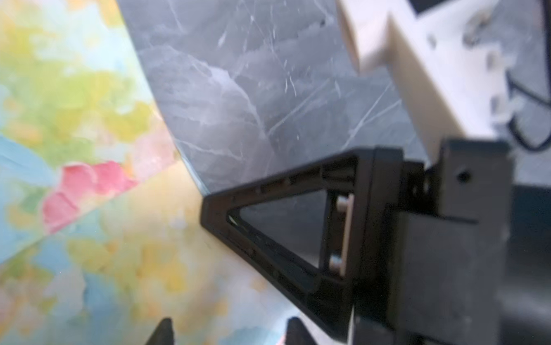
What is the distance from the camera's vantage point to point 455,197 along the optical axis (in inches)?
3.10

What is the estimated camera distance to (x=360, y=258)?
100 mm

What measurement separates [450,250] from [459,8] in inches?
3.30

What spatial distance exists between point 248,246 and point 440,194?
0.08 metres

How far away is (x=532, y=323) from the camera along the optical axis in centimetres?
8.8

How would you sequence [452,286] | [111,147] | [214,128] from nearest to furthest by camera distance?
1. [452,286]
2. [111,147]
3. [214,128]

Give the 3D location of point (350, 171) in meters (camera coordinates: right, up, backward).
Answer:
(0.028, 0.000, -0.113)

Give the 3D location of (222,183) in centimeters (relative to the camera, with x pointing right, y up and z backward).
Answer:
(-3.1, -0.6, -15.5)

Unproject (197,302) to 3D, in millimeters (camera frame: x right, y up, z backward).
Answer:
(-39, -59, -130)

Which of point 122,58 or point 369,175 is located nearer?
point 369,175

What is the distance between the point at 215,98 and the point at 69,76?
0.08 meters

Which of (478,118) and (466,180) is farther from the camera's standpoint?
(478,118)

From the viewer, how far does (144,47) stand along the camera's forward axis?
153 mm

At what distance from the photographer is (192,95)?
15.9 cm

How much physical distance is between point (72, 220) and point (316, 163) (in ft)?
0.36

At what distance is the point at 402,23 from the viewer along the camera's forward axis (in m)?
0.11

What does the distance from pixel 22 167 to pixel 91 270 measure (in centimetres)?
5.1

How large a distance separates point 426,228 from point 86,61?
0.14 meters

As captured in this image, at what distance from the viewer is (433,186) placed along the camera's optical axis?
0.09 m

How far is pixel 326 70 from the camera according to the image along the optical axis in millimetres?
204

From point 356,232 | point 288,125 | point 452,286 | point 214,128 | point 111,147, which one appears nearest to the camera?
point 452,286

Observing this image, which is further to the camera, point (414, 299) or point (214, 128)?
point (214, 128)

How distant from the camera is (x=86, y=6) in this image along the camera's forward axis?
115mm
